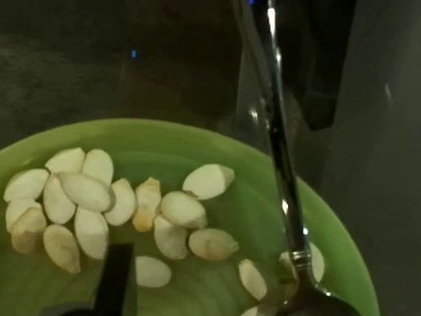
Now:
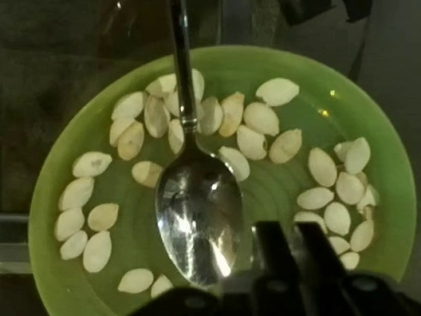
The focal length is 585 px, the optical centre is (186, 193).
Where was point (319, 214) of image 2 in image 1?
out of view
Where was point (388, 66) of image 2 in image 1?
[355, 163]
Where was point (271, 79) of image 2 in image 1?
[201, 166]
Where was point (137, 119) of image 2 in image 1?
[36, 201]
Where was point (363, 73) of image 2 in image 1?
[324, 168]
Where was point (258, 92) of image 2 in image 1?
[186, 181]
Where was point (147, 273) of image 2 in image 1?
out of view
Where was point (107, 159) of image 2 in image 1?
out of view
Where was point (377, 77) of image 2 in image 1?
[341, 175]
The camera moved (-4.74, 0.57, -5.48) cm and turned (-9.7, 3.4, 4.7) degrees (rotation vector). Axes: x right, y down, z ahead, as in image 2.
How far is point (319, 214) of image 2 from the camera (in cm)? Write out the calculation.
In image 1: out of view, so can't triangulate
Depth ≈ 29.5 cm
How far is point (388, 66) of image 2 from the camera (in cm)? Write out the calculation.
In image 1: (355, 163)
Lens distortion: small
With the camera's turn undone = (355, 163) rotated by (9.7, -3.4, -4.7) degrees = (315, 51)
Parallax in x = 315 - 388 = -73 px
Pixels from centre = 315 - 186 = 129 px
Depth = (focal length · move right - pixels from centre · move ahead) / parallax = (585 · (-4.74) - 129 · (-5.48)) / (-73) = (-2772.9 - (-706.92)) / (-73) = -2065.98 / (-73) = 28.3 cm
